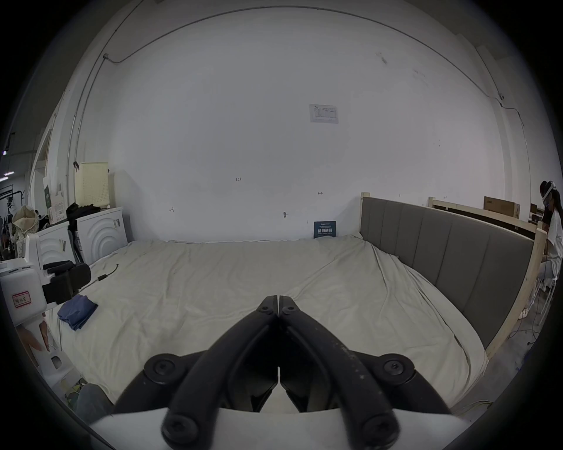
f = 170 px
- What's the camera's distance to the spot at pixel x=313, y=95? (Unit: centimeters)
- approximately 103.6 cm
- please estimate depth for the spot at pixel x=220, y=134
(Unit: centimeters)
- approximately 111.2 cm
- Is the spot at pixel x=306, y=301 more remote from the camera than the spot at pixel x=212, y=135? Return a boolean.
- false
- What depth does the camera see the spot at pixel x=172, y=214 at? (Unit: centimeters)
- approximately 125.4 cm
